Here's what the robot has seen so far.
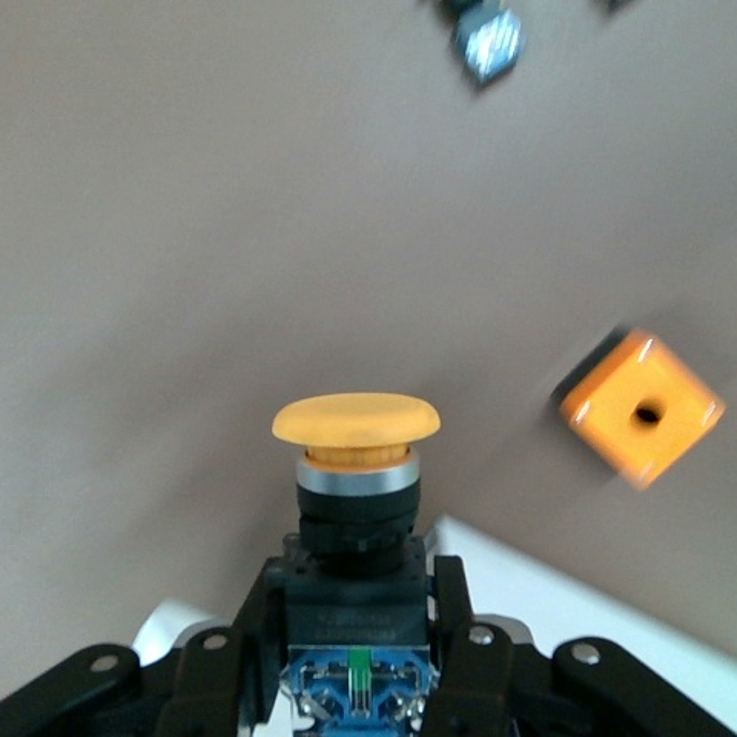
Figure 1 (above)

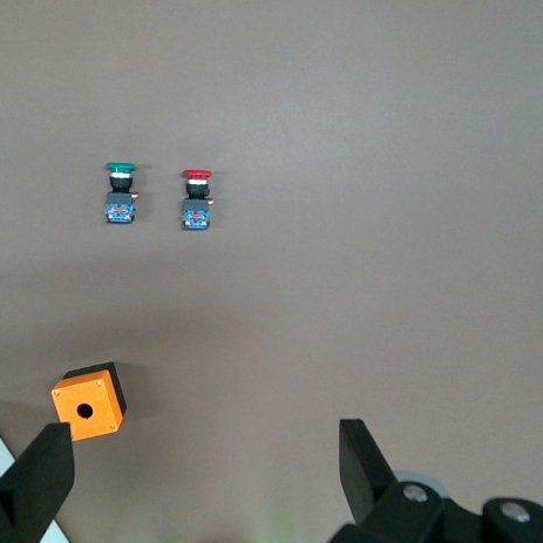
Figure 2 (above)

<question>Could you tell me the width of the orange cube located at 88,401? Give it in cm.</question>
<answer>8.6cm.</answer>
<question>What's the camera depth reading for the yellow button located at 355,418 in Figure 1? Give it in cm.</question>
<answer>14.2cm.</answer>
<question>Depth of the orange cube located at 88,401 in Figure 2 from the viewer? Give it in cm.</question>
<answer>60.9cm.</answer>
